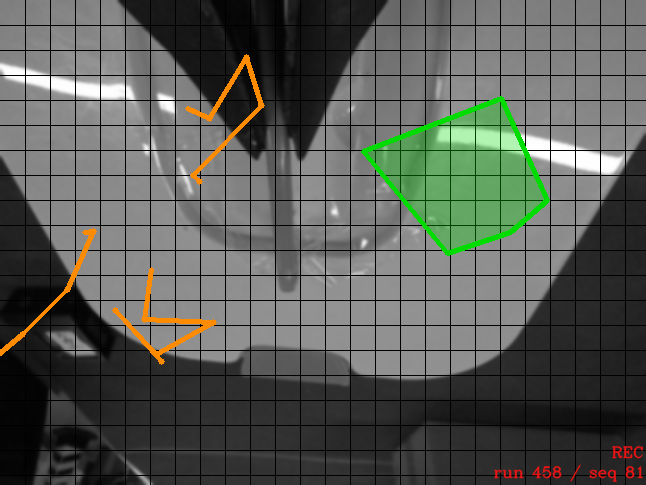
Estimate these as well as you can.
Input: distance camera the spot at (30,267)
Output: 529 mm.
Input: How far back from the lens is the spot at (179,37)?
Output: 64 mm.
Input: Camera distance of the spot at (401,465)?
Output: 1033 mm.
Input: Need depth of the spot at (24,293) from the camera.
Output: 559 mm.
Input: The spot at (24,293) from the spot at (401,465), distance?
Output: 933 mm.
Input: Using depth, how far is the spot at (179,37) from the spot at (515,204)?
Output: 129 mm.
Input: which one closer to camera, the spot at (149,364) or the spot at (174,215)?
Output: The spot at (174,215).
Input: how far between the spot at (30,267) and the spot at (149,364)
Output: 298 mm.
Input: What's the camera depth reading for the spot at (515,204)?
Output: 149 mm.
